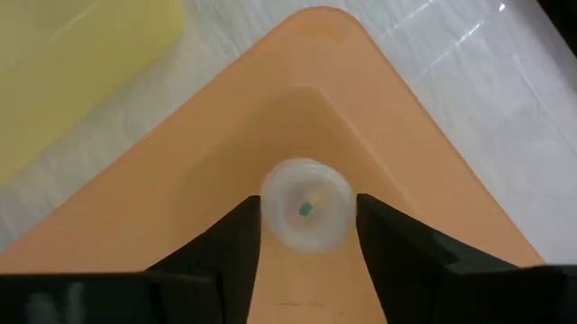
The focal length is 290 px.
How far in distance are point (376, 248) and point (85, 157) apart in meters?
0.178

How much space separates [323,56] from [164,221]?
144 mm

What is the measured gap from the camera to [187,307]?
45 millimetres

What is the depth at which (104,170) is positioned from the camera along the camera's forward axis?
0.179m

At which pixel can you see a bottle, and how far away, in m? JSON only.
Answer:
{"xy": [305, 213], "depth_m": 0.152}

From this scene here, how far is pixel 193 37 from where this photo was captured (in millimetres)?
181

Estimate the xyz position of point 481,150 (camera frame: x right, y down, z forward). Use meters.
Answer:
(0.131, -0.009, 0.195)

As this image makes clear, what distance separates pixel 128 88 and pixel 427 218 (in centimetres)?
20.6

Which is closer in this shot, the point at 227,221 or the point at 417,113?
the point at 227,221

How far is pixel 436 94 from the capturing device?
193 millimetres

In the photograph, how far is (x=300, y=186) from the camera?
0.503ft

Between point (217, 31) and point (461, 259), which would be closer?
point (461, 259)

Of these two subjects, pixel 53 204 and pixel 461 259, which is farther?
pixel 53 204

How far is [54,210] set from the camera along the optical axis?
178 mm

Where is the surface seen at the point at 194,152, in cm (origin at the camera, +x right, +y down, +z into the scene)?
(-5.9, -0.7, 18.2)

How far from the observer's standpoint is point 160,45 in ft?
0.590

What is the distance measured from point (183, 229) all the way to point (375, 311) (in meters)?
0.131

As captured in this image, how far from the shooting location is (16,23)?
17.6 cm
